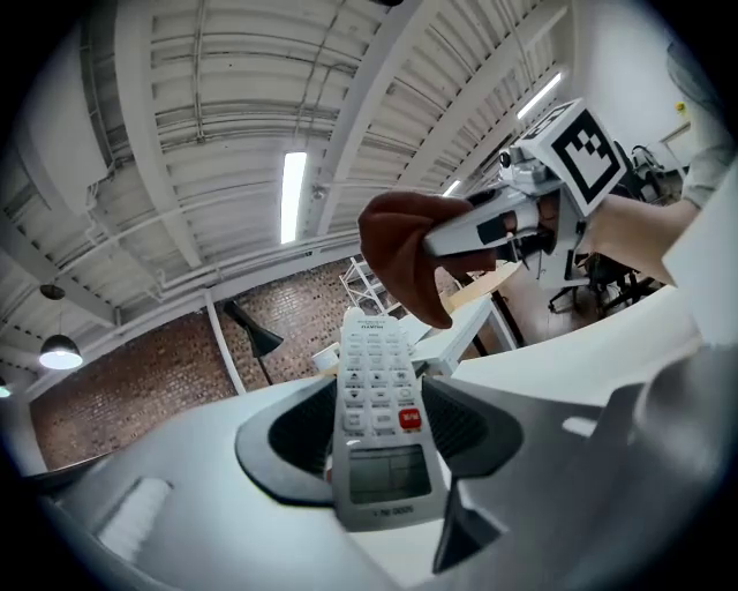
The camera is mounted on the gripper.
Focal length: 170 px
Operator: Find the depth of pixel <300, 249>. Roughly is fine. Tell me briefly.
Robot: Maybe 9 feet.
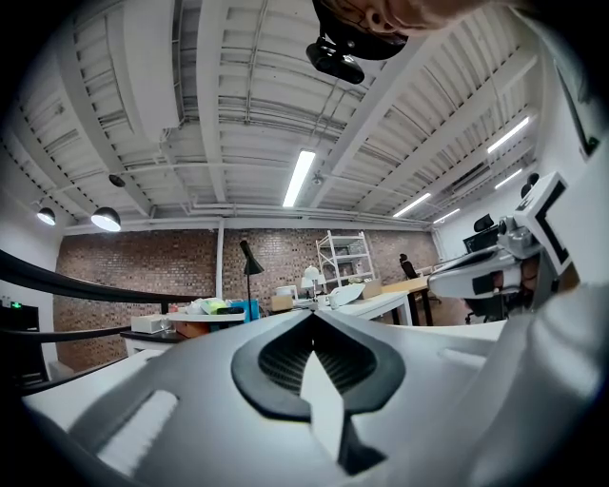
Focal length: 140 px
Operator: Find the depth of pixel <211, 208>. Roughly is fine. Tell me briefly.
Robot: Maybe 8 feet.
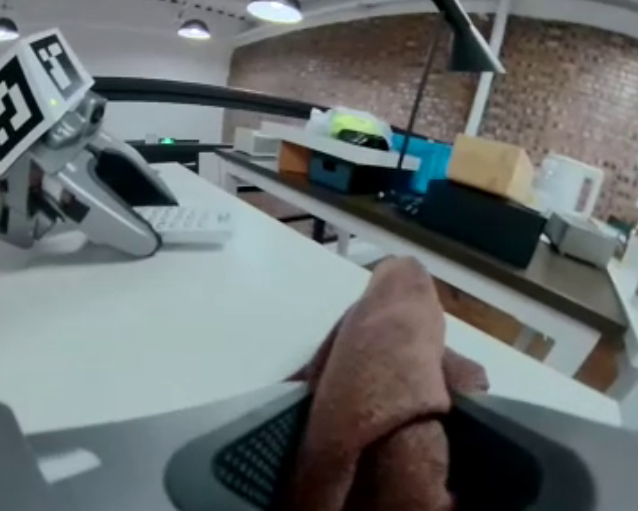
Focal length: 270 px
Operator: Find the depth of pixel <431, 24>. Roughly is fine. Tell me briefly.
Robot: Maybe 7 feet.
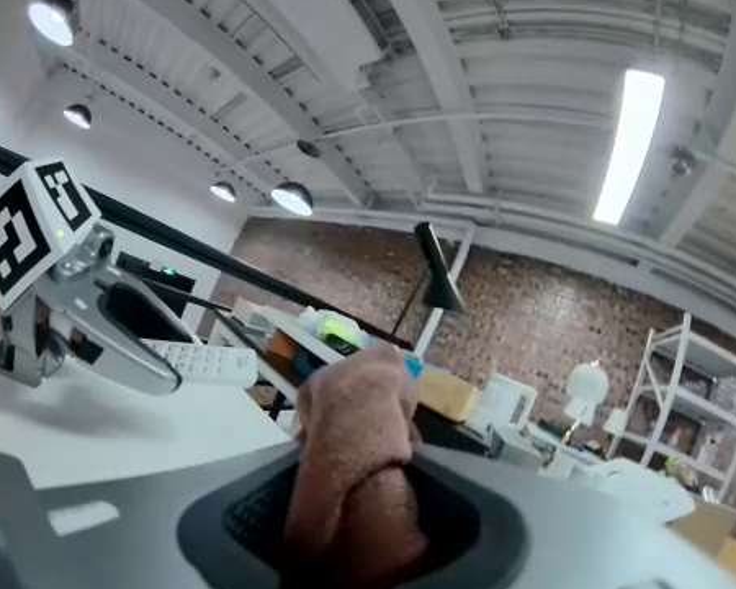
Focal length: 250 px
Operator: Find the depth of pixel <345, 247>. Roughly is fine. Tell me briefly.
Robot: Maybe 13 feet.
